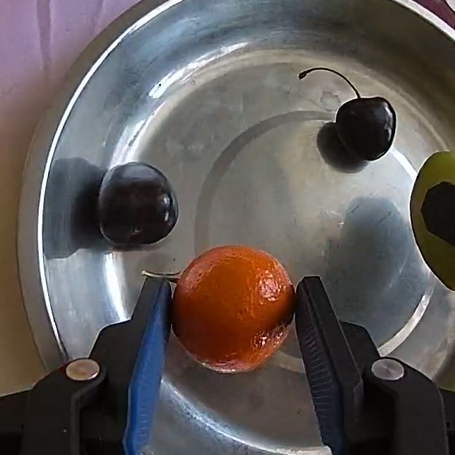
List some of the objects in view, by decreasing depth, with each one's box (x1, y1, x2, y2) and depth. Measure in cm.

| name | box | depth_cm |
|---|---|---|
| dark cherry | [298, 66, 396, 161] | 17.5 |
| dark cherry | [98, 162, 178, 245] | 14.2 |

